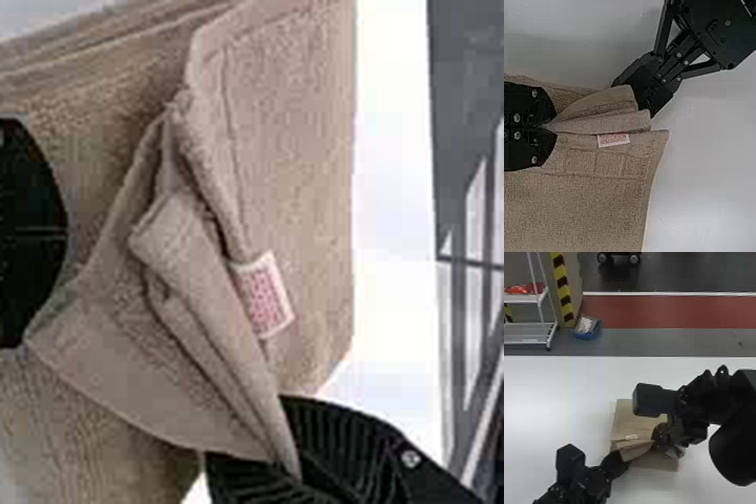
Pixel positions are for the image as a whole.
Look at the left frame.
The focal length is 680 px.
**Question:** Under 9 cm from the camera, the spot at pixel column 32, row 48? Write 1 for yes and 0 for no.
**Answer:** 0

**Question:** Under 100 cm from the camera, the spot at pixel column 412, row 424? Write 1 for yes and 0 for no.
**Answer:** 1

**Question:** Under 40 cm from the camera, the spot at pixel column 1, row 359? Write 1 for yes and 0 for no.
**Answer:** 1

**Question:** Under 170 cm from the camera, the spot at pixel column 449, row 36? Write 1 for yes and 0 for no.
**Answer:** 0

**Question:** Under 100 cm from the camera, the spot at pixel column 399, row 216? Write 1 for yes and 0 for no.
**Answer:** 1

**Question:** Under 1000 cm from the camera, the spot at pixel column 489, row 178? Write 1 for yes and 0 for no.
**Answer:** 1

